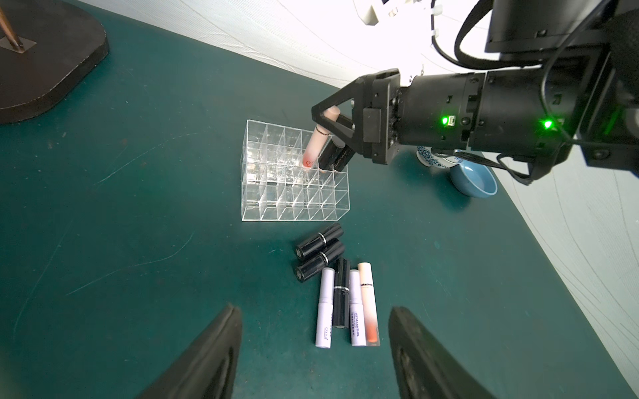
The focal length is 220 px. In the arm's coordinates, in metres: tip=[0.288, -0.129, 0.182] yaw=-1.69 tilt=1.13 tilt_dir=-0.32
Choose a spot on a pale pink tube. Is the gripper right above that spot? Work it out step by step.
Pale pink tube: at (320, 133)
Where the gripper would land: (248, 344)
Gap right in the image: about 0.030 m
Gap up in the image: about 0.184 m
Image right, in the arm's axes = (cos(yaw), sin(yaw)) = (cos(-1.69), sin(-1.69)) = (-0.119, -0.993)
Image up, in the arm's axes = (-sin(yaw), cos(yaw)) = (0.993, -0.119)
Move = gap right * image right + gap up * image up = 0.030 * (-0.119, -0.993) + 0.184 * (0.993, -0.119) = (0.179, -0.052) m
Goal = tip + move = (0.288, -0.129) + (0.179, -0.052) = (0.467, -0.181) m
Length of the move = sqrt(0.179^2 + (-0.052)^2) = 0.186 m
Lined up (within 0.02 m)? 0.186 >= 0.02, so no
